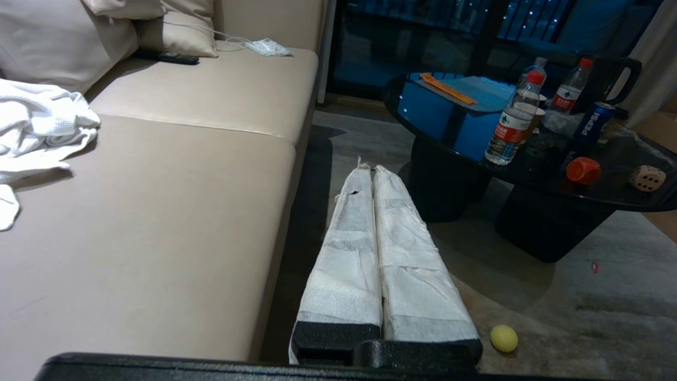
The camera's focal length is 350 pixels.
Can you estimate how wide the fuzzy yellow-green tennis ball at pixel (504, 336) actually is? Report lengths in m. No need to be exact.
0.07 m
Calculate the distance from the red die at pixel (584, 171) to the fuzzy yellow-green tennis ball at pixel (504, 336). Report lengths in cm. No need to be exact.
45 cm
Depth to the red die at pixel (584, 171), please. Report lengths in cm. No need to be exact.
78 cm
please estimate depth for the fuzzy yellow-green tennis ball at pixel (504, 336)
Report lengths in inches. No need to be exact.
35 in
